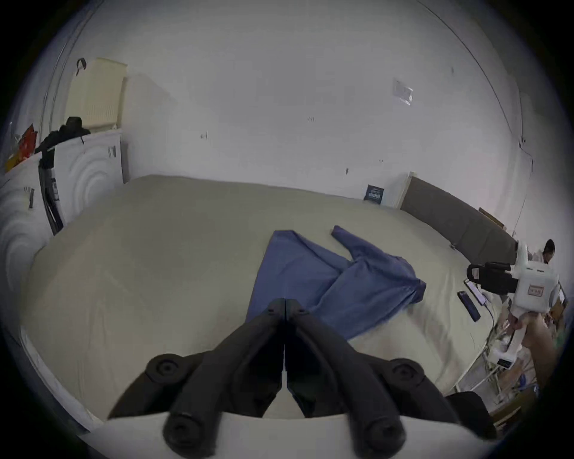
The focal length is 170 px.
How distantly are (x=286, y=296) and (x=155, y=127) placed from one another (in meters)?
1.247

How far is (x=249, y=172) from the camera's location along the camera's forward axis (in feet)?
3.367

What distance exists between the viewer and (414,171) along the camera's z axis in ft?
3.890

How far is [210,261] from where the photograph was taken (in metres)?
0.366

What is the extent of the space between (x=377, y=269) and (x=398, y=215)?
856 mm

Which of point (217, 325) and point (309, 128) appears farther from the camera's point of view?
point (309, 128)

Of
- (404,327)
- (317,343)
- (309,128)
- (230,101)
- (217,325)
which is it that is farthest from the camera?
(309,128)

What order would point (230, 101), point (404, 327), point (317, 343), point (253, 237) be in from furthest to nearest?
point (230, 101)
point (253, 237)
point (404, 327)
point (317, 343)

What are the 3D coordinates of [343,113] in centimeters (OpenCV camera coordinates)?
(36.7, -77.1, 90.6)

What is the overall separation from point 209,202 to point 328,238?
1.613 ft

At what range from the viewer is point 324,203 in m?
0.910

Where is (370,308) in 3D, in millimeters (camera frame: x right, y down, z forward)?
(181, 171, 316)

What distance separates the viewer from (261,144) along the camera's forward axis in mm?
952

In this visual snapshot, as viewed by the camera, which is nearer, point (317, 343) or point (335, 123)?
point (317, 343)

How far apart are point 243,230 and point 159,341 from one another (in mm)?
381

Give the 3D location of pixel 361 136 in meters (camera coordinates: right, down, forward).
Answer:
(0.520, -0.659, 0.998)

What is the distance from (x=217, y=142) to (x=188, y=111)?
293 mm

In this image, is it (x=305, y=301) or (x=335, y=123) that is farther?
(x=335, y=123)

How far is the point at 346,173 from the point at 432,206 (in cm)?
68.7

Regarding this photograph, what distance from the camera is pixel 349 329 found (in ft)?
0.908

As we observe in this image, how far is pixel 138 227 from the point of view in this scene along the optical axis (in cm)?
39.7

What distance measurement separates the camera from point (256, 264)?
396 mm

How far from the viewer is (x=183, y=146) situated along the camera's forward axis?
2.829 feet
